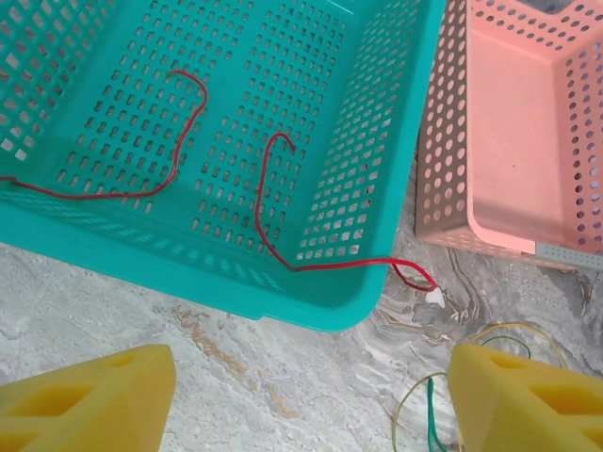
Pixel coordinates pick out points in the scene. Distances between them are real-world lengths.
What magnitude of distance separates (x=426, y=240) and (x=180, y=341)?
229 mm

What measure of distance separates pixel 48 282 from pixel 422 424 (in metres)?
0.31

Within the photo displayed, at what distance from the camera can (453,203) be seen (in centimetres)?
29.2

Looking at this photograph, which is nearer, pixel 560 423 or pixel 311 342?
pixel 560 423

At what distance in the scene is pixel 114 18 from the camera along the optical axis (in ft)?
0.97

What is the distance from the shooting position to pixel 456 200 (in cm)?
28.8

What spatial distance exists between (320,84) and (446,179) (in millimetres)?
145

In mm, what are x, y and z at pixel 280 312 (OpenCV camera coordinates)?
(-13, 42, 180)

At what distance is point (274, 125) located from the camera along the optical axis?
32.3 cm

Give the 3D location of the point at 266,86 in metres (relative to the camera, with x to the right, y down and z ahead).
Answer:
(-0.035, -0.125, 0.327)

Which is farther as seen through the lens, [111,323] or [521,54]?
[521,54]

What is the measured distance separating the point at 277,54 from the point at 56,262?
24.9 centimetres

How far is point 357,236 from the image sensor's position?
0.773 feet

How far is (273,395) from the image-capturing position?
280 mm

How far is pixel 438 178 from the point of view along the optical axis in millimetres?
319

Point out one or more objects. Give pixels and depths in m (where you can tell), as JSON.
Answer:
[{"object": "red cable", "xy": [259, 202]}, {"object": "teal basket", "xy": [236, 282], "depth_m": 0.177}]

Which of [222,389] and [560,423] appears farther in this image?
[222,389]

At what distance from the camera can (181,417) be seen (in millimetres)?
258
